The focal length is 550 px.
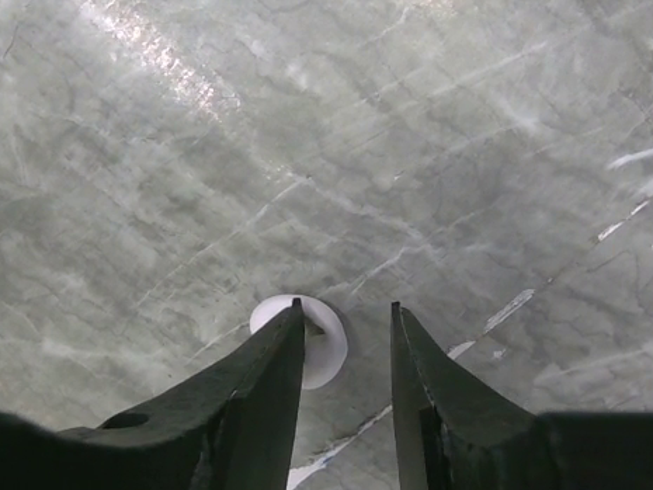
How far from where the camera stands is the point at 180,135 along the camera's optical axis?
0.15 meters

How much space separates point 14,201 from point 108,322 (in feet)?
0.14

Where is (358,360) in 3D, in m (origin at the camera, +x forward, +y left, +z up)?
(0.162, -0.010, -0.034)

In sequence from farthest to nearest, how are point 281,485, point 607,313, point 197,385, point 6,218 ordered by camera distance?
point 6,218
point 607,313
point 281,485
point 197,385

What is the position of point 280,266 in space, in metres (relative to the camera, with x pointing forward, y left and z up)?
(0.158, 0.013, -0.006)

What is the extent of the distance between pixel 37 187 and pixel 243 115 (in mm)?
65

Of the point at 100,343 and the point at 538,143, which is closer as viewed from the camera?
the point at 538,143

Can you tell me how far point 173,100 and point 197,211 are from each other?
30 mm

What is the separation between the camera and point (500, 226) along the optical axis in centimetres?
14.5

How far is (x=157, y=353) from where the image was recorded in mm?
172

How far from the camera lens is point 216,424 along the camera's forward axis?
0.248 feet

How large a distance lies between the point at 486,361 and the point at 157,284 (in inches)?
3.87

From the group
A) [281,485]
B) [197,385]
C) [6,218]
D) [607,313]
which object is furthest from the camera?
[6,218]

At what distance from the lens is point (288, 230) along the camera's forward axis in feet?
0.51

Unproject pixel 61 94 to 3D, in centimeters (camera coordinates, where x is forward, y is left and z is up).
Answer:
(15.5, 7.2, 4.1)

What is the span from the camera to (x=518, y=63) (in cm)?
13.3

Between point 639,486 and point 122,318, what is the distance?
162 millimetres

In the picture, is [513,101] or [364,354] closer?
[513,101]

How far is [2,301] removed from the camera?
176 mm

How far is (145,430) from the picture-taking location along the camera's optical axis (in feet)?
0.23

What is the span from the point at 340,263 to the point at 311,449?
63 millimetres

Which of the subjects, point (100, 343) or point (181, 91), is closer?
point (181, 91)

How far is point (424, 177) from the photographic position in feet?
0.47
